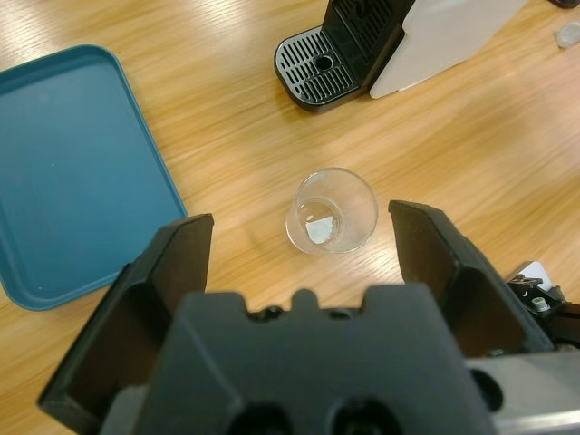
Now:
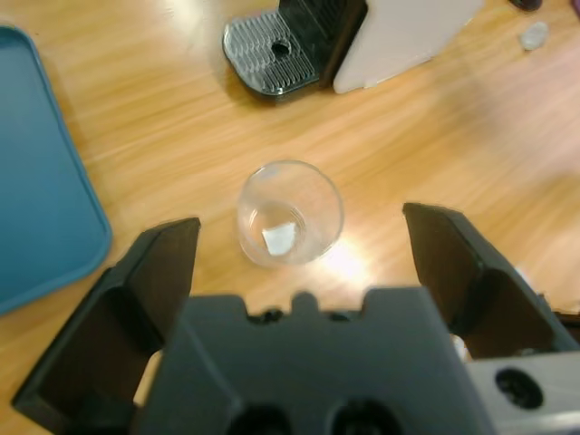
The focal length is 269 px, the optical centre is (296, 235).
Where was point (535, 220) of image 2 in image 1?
[560, 217]
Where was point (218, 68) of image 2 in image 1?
[269, 79]
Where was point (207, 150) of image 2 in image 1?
[261, 153]
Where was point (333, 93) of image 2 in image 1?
[370, 98]
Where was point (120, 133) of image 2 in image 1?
[192, 140]
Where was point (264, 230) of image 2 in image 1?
[307, 222]
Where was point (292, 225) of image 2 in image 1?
[330, 218]
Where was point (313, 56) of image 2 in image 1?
[351, 69]
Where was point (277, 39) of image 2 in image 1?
[321, 55]
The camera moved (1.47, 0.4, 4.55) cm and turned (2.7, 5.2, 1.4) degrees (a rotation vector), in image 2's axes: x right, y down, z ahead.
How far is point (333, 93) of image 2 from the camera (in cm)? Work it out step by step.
Same point in image 1: (370, 98)
Lens distortion: small
Without the rotation = (370, 98) rotated by (-2.7, -5.2, -1.4) degrees = (340, 115)
Shift in y = 115 - 93 = 22 px
Pixels from centre = 115 - 235 = -120 px
Depth = (focal length · move down - pixels from centre · move ahead) / shift = (269 · 0.4 - (-120) · 4.55) / 22 = (107.6 - (-546)) / 22 = 653.6 / 22 = 29.7 cm
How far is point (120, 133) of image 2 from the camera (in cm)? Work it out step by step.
Same point in image 1: (192, 140)
Lens distortion: small
Without the rotation = (192, 140) rotated by (-2.7, -5.2, -1.4) degrees = (162, 153)
Shift in x = 162 - 120 = 42 px
Pixels from centre = 162 - 296 = -134 px
Depth = (focal length · move right - pixels from centre · move ahead) / shift = (269 · 1.47 - (-134) · 4.55) / 42 = (395.43 - (-609.7)) / 42 = 1005.13 / 42 = 23.9 cm
